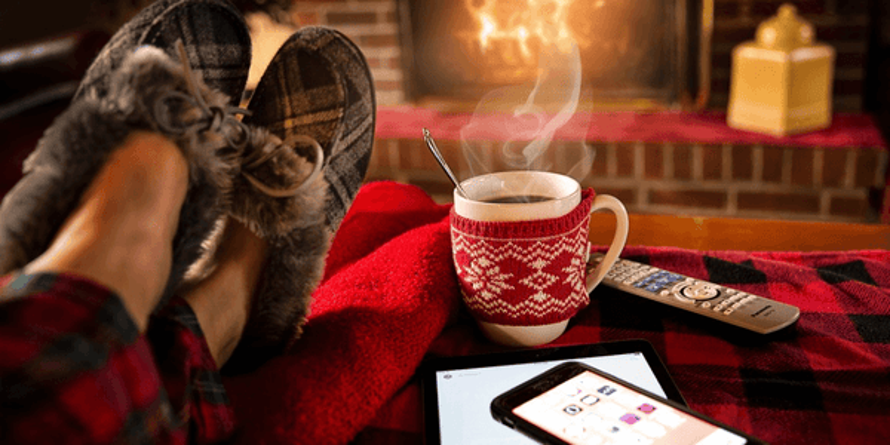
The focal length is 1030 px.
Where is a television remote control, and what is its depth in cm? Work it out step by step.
Location: (699, 297)
Opposite edges: (591, 263), (795, 321)
Size in pixels = √((795 − 591)² + (321 − 263)²) = 212 px
Physical size ≈ 14.3 cm
Distance = focal length × physical size ÷ size in pixels = 1030 × 14.3 ÷ 212 = 69.5 cm
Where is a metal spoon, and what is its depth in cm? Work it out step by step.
Location: (442, 162)
Opposite edges: (423, 129), (466, 198)
Size in pixels = √((466 − 423)² + (198 − 129)²) = 81 px
Physical size ≈ 5.2 cm
Distance = focal length × physical size ÷ size in pixels = 1030 × 5.2 ÷ 81 = 66.1 cm
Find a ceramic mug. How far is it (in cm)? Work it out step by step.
Location: (528, 252)
Opposite edges: (509, 344), (545, 172)
Size in pixels = √((545 − 509)² + (344 − 172)²) = 176 px
Physical size ≈ 11.0 cm
Distance = focal length × physical size ÷ size in pixels = 1030 × 11.0 ÷ 176 = 64.4 cm
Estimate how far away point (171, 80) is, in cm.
54.4
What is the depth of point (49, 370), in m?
0.465
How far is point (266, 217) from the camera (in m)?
0.617
